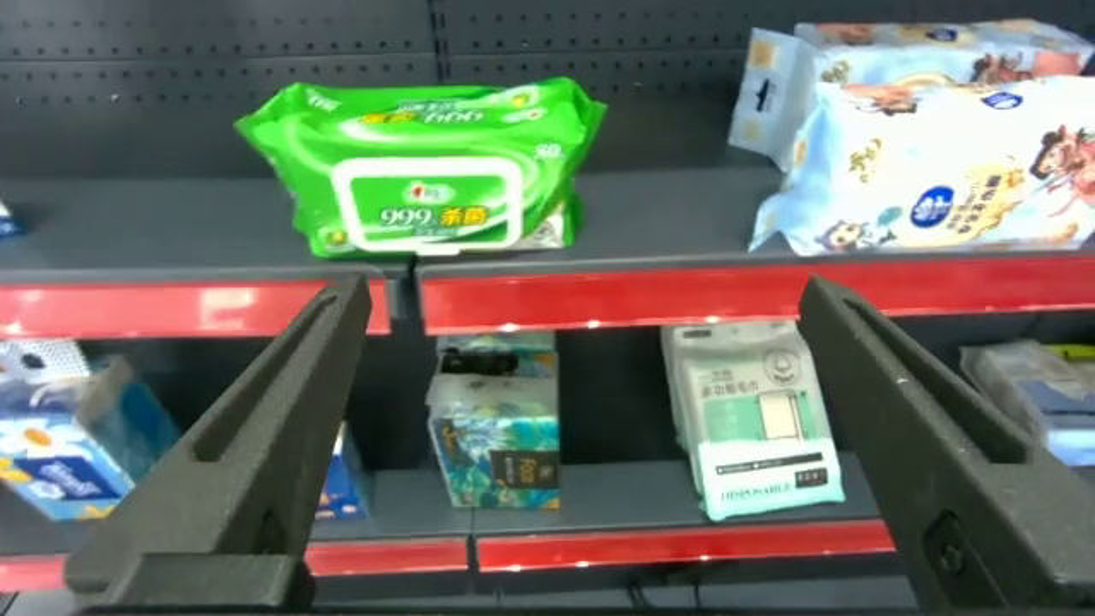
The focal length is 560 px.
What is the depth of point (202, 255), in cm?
39.4
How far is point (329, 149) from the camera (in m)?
0.335
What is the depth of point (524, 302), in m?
0.399
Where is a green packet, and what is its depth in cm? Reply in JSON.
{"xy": [423, 170], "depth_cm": 34.2}
